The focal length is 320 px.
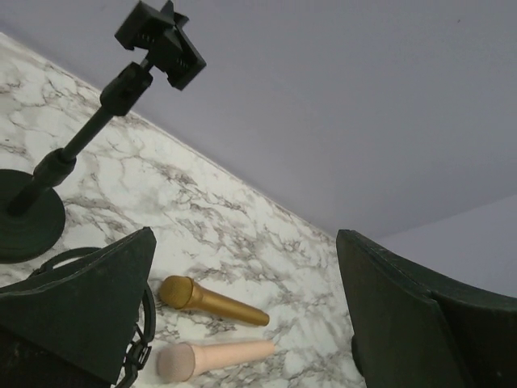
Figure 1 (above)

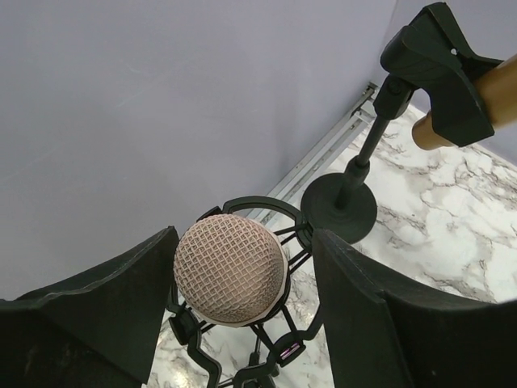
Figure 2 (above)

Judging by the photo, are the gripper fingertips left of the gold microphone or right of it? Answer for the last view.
Left.

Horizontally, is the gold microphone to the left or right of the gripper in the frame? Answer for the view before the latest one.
Left.

